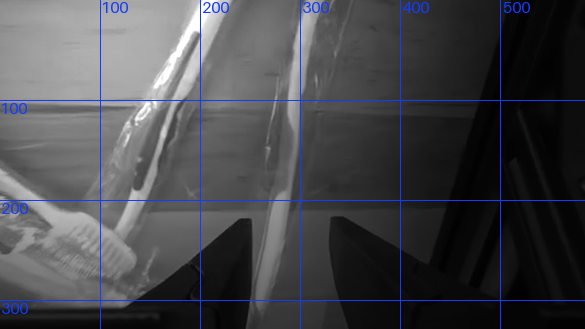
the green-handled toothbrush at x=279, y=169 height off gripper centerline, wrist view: up 4 mm
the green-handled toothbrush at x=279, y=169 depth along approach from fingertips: 41 mm
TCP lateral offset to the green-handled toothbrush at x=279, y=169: left 4 mm
